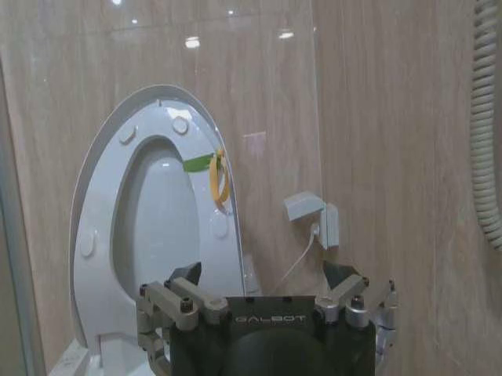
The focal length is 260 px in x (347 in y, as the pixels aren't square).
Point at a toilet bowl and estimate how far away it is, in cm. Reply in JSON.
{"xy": [147, 217], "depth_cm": 63.4}
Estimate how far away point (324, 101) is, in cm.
84.4
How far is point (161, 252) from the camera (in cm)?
62.9
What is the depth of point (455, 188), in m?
0.350
